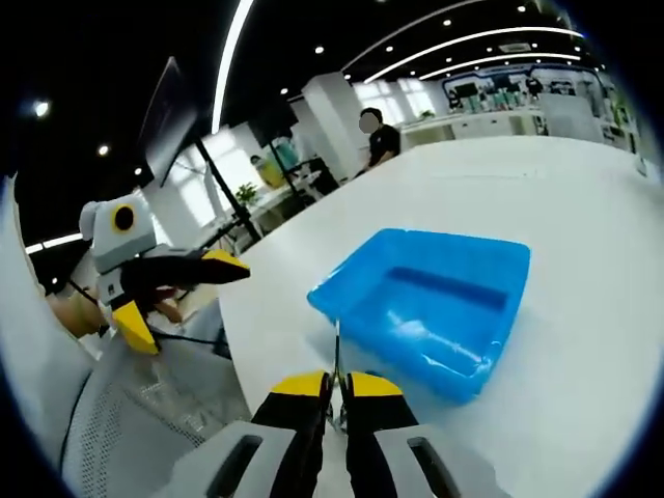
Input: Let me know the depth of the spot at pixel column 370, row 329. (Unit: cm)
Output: approximately 14.2 cm
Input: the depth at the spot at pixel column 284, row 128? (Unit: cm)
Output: approximately 155.5 cm
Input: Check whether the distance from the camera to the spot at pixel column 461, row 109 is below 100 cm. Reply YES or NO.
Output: NO
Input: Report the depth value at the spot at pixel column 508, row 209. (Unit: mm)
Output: approximately 245 mm
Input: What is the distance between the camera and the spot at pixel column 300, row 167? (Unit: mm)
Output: approximately 1760 mm
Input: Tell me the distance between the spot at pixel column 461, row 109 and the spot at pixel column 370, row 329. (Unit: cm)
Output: approximately 614.9 cm
